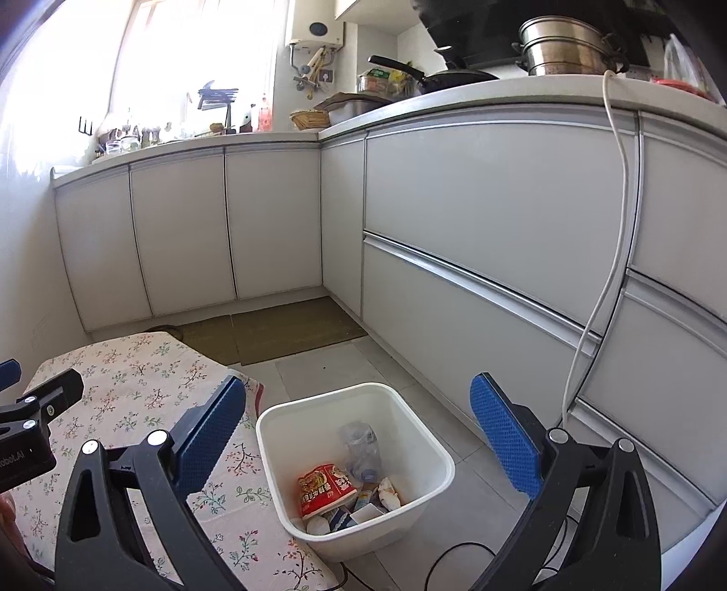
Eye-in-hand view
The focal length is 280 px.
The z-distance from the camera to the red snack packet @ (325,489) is 41.0 cm.
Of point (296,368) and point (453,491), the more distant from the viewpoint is point (296,368).
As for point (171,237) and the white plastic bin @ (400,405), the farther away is point (171,237).
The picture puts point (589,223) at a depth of 28.3 cm.
